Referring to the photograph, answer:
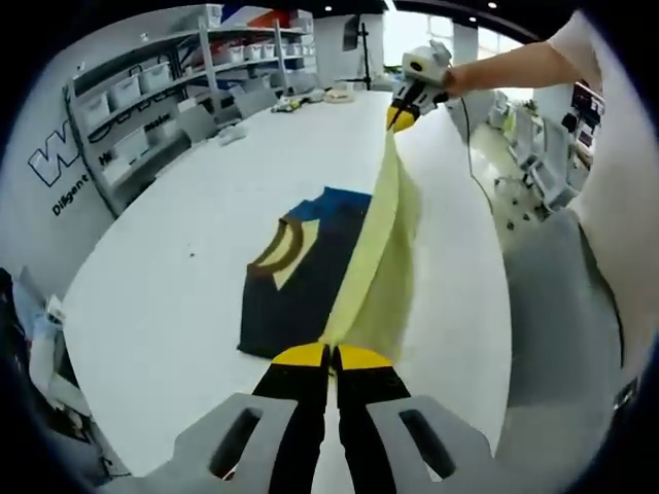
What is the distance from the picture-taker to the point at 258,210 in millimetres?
454

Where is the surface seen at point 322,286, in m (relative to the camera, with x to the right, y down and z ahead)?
(-0.016, 0.059, 0.318)

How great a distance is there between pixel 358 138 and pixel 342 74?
4910 millimetres

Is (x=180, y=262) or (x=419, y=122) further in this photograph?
(x=419, y=122)

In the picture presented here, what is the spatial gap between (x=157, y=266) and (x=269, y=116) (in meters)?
1.058

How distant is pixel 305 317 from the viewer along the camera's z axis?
28.7 cm

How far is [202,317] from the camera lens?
289 mm

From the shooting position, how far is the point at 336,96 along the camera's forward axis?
1237 mm

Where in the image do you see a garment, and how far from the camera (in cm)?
[309,273], 33.4 cm

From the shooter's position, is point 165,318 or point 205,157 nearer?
point 165,318

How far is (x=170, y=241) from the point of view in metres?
0.413

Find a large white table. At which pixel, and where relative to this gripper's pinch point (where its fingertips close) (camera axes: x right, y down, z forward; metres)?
[154, 278], offset (-0.373, 0.017, 0.218)

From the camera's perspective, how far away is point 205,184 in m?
0.573

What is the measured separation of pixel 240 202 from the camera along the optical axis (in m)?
0.483

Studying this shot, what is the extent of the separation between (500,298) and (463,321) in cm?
9.2

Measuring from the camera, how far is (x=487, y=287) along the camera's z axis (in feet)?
0.964

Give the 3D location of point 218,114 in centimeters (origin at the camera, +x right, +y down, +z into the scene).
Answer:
(-128.3, -147.2, 187.0)

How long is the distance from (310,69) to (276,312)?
5.293 metres

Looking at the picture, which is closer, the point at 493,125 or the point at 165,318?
the point at 165,318
